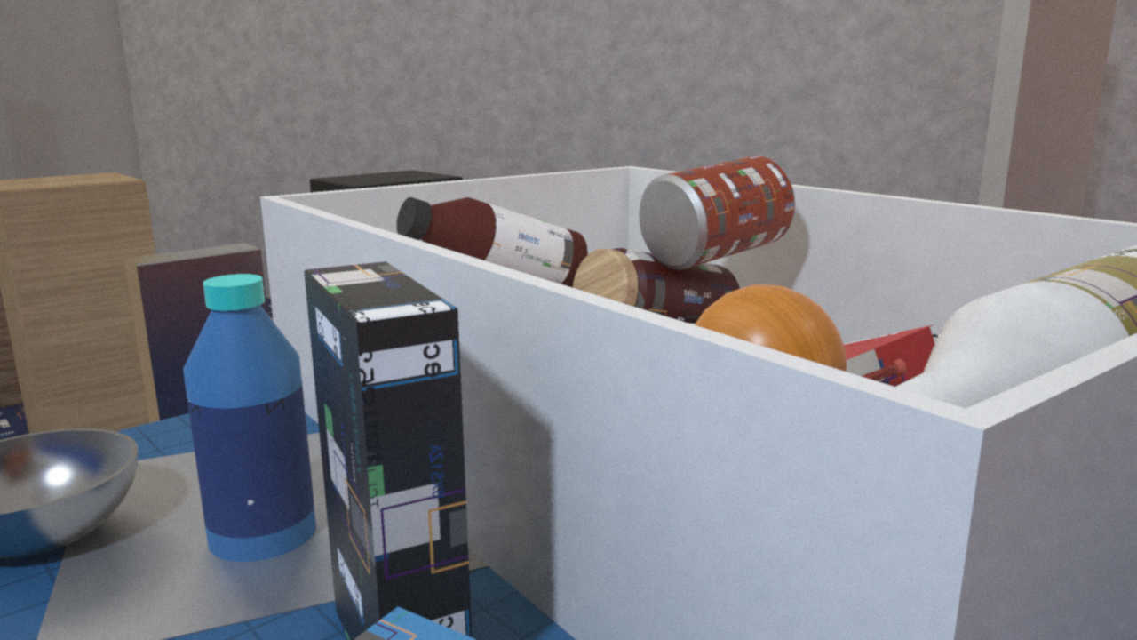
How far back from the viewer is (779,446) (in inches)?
10.95

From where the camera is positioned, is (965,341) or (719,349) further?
(965,341)

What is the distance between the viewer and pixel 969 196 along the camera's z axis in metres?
3.245

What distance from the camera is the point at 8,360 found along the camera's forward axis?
117.52 inches

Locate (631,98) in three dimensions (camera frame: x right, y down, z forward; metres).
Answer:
(0.269, -0.953, 3.588)

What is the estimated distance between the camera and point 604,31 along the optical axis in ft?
11.654

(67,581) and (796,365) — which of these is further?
(67,581)

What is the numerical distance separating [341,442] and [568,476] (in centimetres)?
10.3

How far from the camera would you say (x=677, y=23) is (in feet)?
11.299

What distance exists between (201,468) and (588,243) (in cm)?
50.8

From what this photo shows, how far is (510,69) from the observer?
3.736 metres

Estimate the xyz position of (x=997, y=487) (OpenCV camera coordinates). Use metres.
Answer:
(0.120, 0.047, 0.234)

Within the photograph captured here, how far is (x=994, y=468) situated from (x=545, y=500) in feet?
0.726

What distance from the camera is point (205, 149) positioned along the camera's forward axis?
4413 millimetres

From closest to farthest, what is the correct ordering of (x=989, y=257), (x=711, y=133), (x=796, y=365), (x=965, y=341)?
(x=796, y=365), (x=965, y=341), (x=989, y=257), (x=711, y=133)

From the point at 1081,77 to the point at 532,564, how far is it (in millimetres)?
2368

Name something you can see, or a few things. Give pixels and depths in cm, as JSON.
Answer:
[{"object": "bolt", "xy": [888, 371], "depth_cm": 48.8}]

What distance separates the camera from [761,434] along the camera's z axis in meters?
0.284
